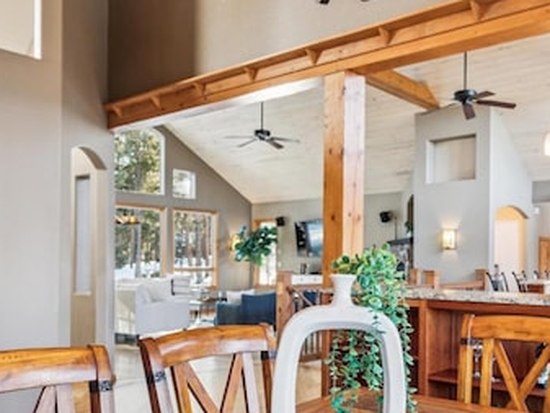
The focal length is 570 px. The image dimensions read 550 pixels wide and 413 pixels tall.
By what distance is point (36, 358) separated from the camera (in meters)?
1.48

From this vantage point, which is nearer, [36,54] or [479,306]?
[479,306]

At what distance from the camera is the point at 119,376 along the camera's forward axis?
622 cm

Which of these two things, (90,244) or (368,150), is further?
(368,150)

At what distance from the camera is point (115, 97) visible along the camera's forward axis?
18.6 ft

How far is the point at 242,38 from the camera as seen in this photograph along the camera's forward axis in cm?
460

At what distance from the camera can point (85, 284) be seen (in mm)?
7346

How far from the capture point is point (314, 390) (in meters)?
5.38

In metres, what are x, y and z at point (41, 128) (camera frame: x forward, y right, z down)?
(4.81, -1.78, -0.60)

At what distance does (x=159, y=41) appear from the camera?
5.35 meters

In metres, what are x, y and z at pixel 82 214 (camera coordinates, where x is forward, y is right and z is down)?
(7.30, -2.27, 0.11)

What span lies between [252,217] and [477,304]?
1146 centimetres

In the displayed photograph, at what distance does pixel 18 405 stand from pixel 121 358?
9.40 ft

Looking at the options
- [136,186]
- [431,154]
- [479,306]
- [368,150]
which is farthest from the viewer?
[136,186]

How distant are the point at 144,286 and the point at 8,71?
5115 millimetres

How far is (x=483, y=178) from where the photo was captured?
777 centimetres

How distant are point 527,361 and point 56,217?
365cm

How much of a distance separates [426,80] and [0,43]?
16.3ft

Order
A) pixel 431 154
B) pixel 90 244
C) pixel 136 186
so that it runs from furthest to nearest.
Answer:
pixel 136 186 > pixel 431 154 > pixel 90 244

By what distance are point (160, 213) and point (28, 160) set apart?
8.09m

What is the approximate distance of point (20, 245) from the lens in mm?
4587

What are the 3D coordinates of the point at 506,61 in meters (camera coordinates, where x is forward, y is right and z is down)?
(6.74, 2.82, -1.77)
